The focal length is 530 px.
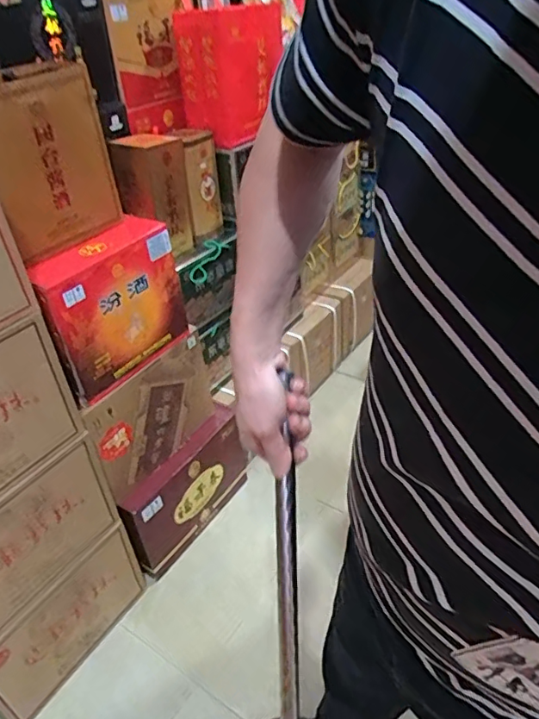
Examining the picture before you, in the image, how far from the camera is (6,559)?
104.5cm

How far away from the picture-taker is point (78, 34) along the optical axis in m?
1.15

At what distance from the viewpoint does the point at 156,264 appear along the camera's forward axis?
1.19m

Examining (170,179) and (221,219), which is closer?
(170,179)

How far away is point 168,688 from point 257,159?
1236mm

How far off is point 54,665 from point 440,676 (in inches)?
45.48

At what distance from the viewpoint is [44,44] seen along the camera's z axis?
1.11 m

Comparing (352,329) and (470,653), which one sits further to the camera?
(352,329)

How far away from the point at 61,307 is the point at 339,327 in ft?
4.12

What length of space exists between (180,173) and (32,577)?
3.232 feet

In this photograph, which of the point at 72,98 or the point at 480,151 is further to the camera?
the point at 72,98

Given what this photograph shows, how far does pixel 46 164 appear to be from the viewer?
100.8 centimetres

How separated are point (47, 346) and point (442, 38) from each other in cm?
90.6

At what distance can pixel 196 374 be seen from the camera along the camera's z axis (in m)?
1.44

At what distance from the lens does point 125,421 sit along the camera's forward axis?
1.25 m

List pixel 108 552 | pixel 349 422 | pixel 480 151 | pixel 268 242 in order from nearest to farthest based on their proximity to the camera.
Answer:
pixel 480 151 → pixel 268 242 → pixel 108 552 → pixel 349 422

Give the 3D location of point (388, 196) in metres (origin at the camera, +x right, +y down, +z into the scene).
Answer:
(0.063, -0.086, 0.281)

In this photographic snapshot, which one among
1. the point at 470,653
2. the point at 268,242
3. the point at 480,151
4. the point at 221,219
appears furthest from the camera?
the point at 221,219

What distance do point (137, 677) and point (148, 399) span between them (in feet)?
2.17

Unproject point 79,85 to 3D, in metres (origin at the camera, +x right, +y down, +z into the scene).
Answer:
(-0.366, -0.528, 1.022)

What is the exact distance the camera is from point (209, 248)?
4.693ft

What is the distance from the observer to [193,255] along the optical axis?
138.9 centimetres

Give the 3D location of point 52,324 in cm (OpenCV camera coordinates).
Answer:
(-41.7, -6.7, 101.5)
